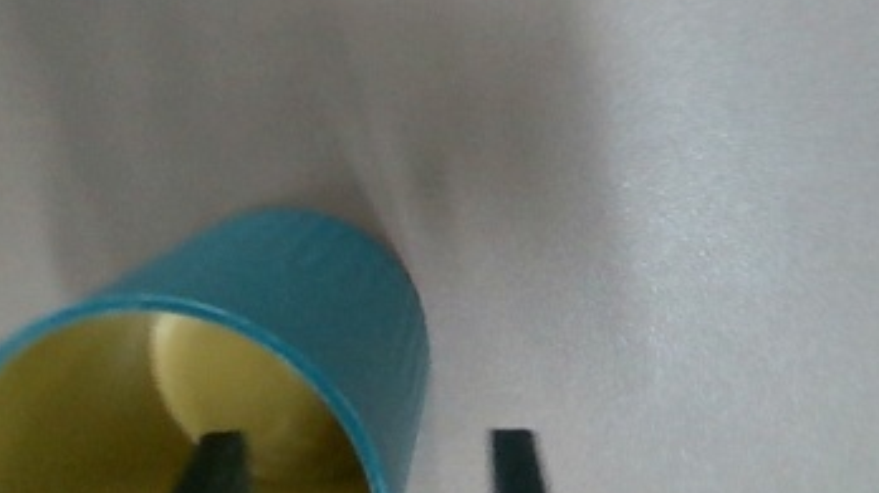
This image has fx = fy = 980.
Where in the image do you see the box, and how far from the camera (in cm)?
I can't tell, because I don't see any box.
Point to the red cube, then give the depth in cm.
There isn't a red cube in this view.
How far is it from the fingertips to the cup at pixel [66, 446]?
7.6 cm
